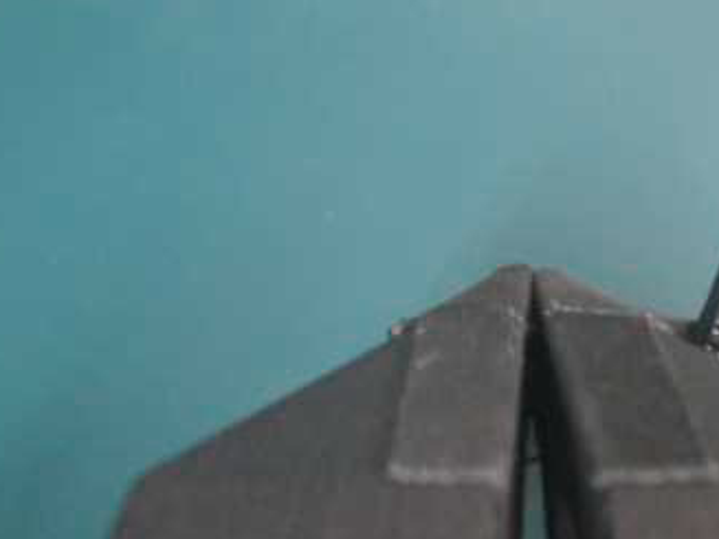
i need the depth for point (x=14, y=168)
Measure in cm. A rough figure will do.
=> Approx. 26cm
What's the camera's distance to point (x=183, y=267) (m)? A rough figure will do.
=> Approx. 0.25m
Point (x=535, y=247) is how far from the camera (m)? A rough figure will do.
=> Approx. 0.25m
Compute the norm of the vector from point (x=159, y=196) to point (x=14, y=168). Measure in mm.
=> Approx. 27mm
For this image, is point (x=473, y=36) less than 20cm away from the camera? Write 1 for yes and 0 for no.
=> 0
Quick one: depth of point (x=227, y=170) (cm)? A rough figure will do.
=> Approx. 26cm
